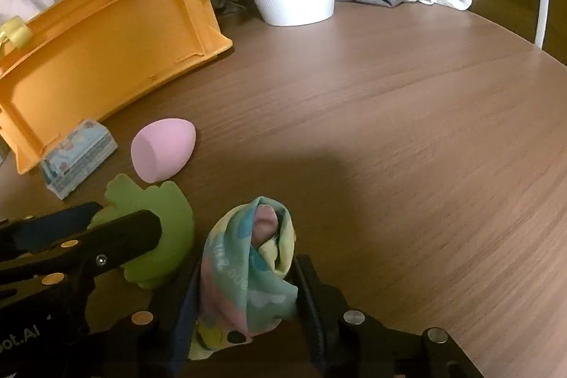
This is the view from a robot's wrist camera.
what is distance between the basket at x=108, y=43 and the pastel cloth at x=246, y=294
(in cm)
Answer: 26.6 centimeters
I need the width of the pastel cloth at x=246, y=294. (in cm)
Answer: 3.2 centimeters
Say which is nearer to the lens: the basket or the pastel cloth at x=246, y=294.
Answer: the pastel cloth
